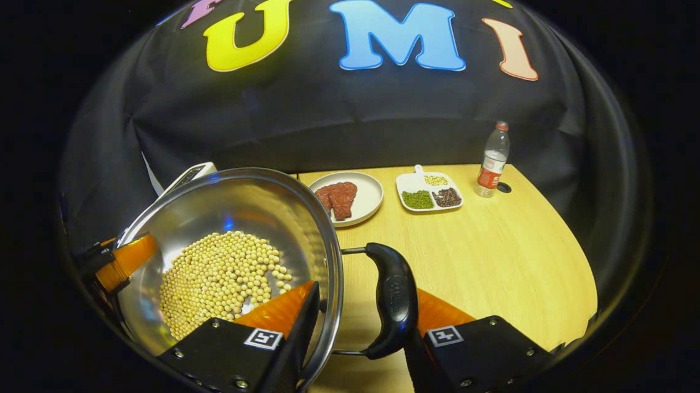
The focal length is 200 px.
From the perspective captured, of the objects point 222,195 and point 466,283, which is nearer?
point 222,195

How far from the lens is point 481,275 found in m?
0.28

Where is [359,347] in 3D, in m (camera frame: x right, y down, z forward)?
(0.014, 0.249, 0.207)

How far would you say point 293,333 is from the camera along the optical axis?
0.06 m

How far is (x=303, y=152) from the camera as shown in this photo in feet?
1.90

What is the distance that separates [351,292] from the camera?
0.974 ft

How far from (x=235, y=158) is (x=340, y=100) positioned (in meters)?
0.41

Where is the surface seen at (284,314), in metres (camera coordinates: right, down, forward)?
(-0.033, 0.067, 0.078)

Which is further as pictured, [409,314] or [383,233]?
[383,233]

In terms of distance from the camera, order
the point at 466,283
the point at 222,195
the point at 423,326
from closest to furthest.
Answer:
the point at 423,326, the point at 222,195, the point at 466,283

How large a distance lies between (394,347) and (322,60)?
55.1cm

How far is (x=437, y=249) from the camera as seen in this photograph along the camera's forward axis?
0.35 m

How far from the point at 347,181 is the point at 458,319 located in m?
0.50

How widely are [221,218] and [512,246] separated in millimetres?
525

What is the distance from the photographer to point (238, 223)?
0.20 m

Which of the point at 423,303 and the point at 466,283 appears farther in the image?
the point at 466,283

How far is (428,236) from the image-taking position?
0.38m

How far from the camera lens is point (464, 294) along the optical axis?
25.5 cm

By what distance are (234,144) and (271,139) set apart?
0.14 metres

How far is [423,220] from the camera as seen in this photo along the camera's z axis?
0.42 m

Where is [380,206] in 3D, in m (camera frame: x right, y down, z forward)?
(0.074, 0.029, 0.470)

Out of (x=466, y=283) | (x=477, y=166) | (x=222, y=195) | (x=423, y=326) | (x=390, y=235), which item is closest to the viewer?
(x=423, y=326)

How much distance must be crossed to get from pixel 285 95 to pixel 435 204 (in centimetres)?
49.8
